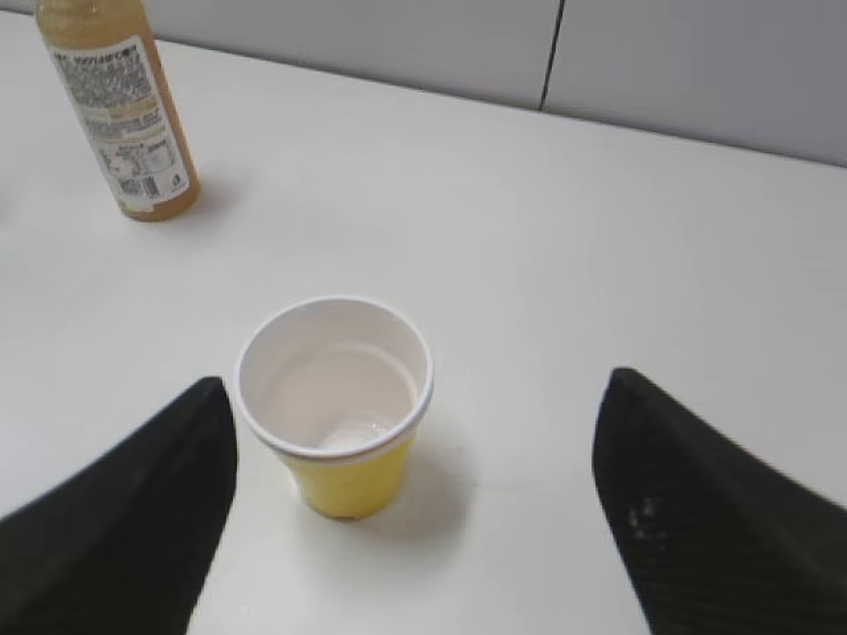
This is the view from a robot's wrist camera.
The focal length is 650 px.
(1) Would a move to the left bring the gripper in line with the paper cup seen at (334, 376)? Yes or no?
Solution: yes
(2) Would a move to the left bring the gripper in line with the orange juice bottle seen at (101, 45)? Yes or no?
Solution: yes
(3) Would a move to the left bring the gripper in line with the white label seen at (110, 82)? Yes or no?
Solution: yes
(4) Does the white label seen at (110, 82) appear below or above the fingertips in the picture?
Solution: above
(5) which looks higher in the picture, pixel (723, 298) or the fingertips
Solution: pixel (723, 298)
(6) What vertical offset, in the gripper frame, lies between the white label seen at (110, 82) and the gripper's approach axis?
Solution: 3.3 cm up
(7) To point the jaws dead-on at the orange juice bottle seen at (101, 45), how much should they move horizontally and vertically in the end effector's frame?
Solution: 15.0 cm left, 5.1 cm up
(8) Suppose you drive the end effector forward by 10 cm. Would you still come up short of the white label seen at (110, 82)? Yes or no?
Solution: yes
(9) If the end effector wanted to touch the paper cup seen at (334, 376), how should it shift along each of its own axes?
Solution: 3.6 cm left, 8.0 cm down, 14.9 cm forward
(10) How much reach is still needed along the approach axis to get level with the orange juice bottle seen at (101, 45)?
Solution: 24.3 cm
